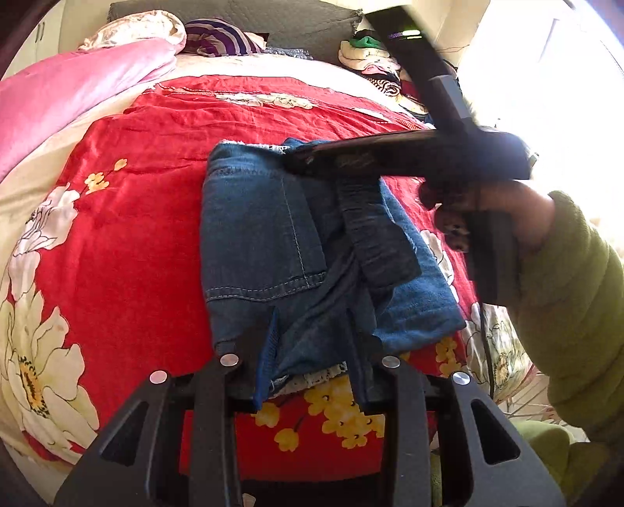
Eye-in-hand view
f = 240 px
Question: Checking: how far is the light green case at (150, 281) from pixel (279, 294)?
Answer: Not visible

Question: Compute the depth of pixel (389, 71) in camera coordinates.
Answer: 124.2 centimeters

Question: is the denim pants at (281, 242) closer than 30 centimeters to the camera
Reply YES or NO.
Answer: YES

Question: Which object, pixel (479, 168) or pixel (137, 314), has more distance to the camera?
Answer: Pixel (137, 314)

Question: Estimate the camera's range to the red floral bedspread at (129, 234).
Answer: 14.0 centimeters

